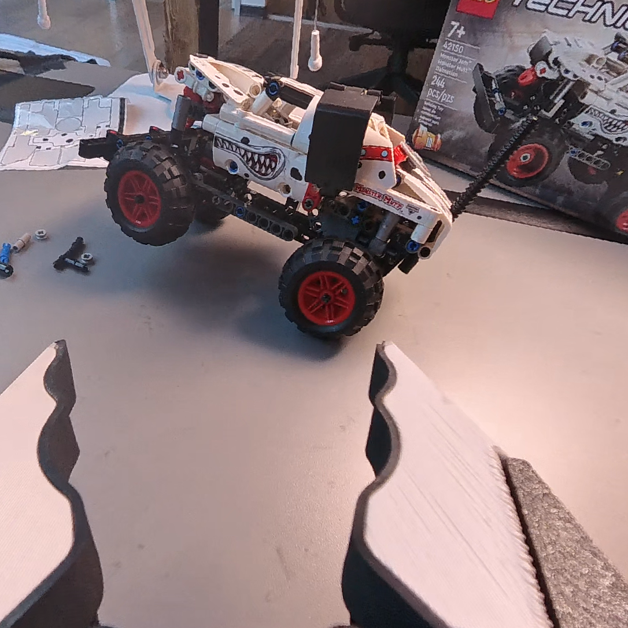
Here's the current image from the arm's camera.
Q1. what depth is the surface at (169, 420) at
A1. about 8.5 inches

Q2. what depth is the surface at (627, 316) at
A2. about 13.4 inches

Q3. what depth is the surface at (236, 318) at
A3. about 11.0 inches

